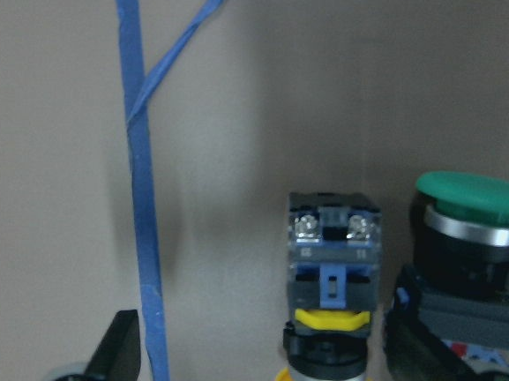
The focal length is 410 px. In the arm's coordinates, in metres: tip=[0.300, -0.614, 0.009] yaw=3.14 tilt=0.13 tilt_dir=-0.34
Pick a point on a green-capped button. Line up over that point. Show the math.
Green-capped button: pixel (472, 197)
Going straight down, the gripper lands at: (262, 301)
Gap right in the image ≈ 0.072 m
Gap up in the image ≈ 0.048 m
Image right, in the arm's axes = (cos(yaw), sin(yaw)) = (cos(3.14), sin(3.14)) = (-1.000, 0.002)
Image up, in the arm's axes = (-sin(yaw), cos(yaw)) = (-0.002, -1.000)
Move = gap right × image right + gap up × image up = 0.072 × (-1.000, 0.002) + 0.048 × (-0.002, -1.000) = (-0.072, -0.048) m
Target = tip + move = (0.300, -0.614) + (-0.072, -0.048) = (0.228, -0.662) m
Length of the move = √((-0.072)² + (-0.048)²) = 0.087 m
Already lined up (within 0.02 m)? 0.087 ≥ 0.02, so no
